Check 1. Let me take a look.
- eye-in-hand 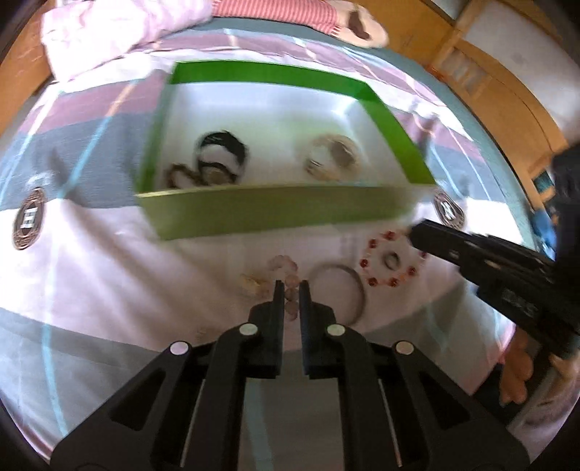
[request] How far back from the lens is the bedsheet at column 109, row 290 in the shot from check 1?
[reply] Around 0.136 m.
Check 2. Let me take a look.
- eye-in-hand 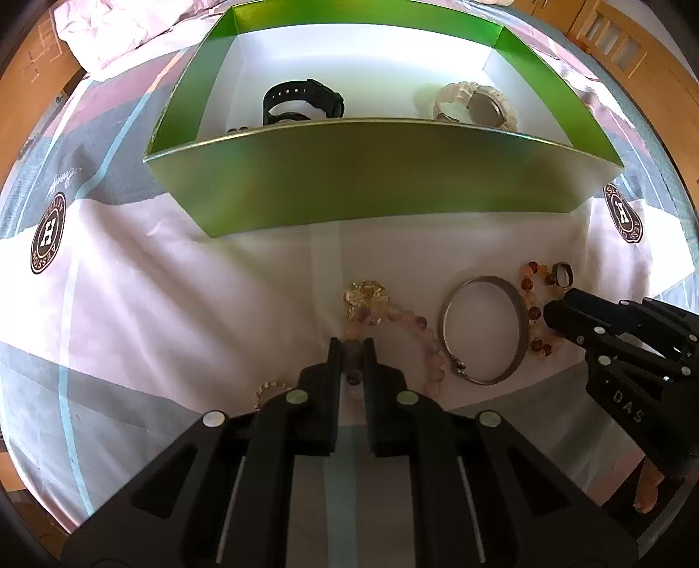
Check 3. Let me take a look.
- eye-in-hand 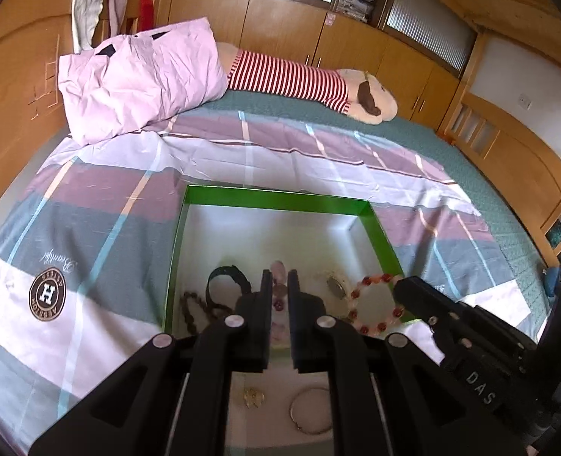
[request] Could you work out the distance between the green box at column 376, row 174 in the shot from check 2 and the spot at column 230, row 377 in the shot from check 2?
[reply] It's about 0.117 m.
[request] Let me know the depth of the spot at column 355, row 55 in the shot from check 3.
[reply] About 0.944 m.
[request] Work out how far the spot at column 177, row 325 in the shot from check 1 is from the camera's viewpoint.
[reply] The camera is 0.147 m from the spot at column 177, row 325 in the shot from check 1.
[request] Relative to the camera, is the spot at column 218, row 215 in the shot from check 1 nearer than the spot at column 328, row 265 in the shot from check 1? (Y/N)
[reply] Y.
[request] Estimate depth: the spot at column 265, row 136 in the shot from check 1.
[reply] It's roughly 0.258 m from the lens.
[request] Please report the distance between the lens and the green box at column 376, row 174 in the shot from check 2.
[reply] It's 0.109 m away.
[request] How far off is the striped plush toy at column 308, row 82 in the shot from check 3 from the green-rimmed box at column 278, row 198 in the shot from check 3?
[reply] The distance is about 0.781 m.
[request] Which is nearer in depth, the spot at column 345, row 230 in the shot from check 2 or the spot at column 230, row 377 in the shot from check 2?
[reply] I'd say the spot at column 230, row 377 in the shot from check 2.
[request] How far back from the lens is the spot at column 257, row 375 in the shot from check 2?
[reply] About 0.119 m from the camera.
